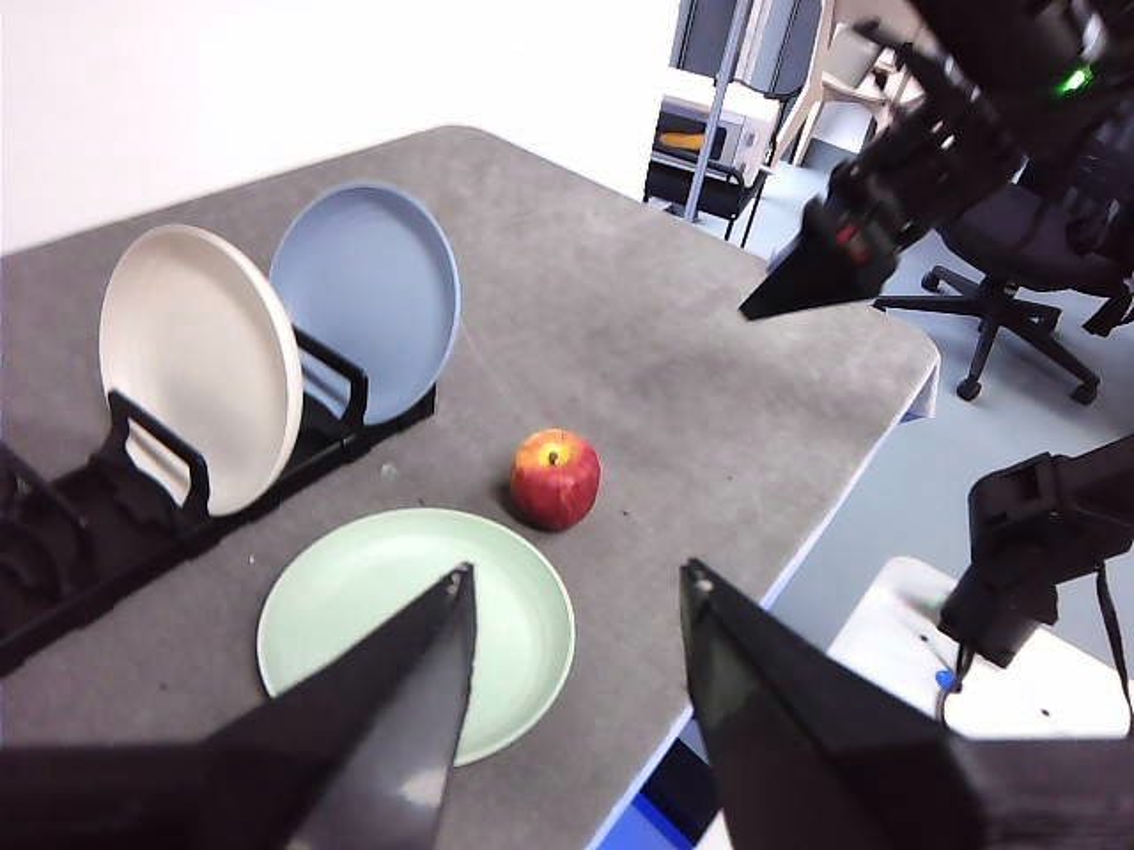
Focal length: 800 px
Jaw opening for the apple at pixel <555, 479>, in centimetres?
Roughly 6.9 centimetres.
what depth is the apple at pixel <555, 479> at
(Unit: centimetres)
Roughly 59.4 centimetres.
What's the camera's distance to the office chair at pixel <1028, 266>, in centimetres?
Roughly 219.6 centimetres.
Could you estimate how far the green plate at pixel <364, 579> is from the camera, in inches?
Roughly 22.5 inches.
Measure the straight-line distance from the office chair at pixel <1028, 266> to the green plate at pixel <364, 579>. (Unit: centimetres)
Roughly 219.3 centimetres.
